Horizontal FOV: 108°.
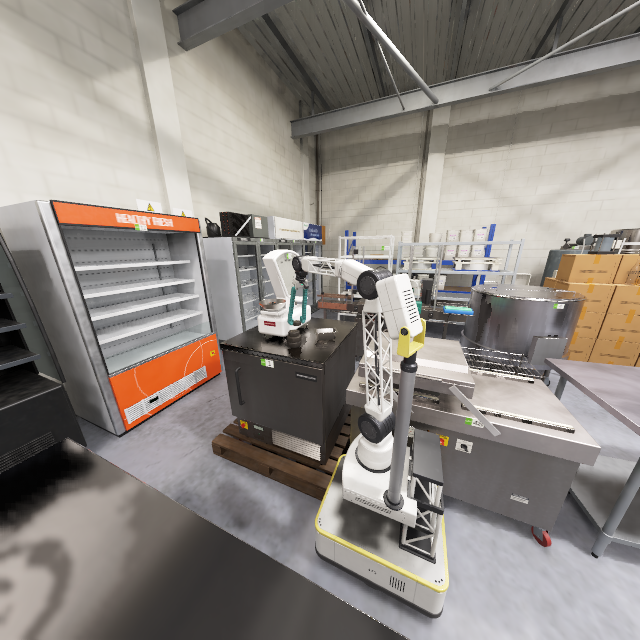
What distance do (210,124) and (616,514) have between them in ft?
19.101

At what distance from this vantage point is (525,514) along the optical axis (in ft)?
4.420

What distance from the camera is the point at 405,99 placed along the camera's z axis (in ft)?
15.340

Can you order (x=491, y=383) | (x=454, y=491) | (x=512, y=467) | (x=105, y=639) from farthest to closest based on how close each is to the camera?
(x=491, y=383), (x=454, y=491), (x=512, y=467), (x=105, y=639)

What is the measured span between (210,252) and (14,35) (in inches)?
89.15

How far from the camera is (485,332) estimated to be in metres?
2.899

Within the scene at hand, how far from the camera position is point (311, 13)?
3688 mm

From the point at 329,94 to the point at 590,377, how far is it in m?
7.402

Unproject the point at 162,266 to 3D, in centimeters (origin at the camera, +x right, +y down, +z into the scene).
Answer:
(-197.9, -67.2, 288.1)

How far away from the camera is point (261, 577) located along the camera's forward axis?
57.9 cm

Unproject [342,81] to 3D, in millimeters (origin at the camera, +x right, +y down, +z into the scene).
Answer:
(511, -5419, 5209)

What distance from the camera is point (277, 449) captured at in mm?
1872

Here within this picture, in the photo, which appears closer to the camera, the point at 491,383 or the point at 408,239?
the point at 491,383

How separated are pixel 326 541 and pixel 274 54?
7176mm

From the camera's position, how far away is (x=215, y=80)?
143.55 inches

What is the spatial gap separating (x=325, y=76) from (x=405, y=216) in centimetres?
365.1

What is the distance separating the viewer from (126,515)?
71.8 cm

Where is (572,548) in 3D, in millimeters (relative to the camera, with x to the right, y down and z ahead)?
(1485, 1344, 1349)

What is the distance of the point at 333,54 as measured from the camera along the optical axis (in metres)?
4.477

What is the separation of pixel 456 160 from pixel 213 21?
5523 millimetres

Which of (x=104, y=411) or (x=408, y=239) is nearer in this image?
(x=104, y=411)

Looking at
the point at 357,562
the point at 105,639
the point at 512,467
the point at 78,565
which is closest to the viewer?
the point at 105,639

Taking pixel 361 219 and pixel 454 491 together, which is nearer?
pixel 454 491
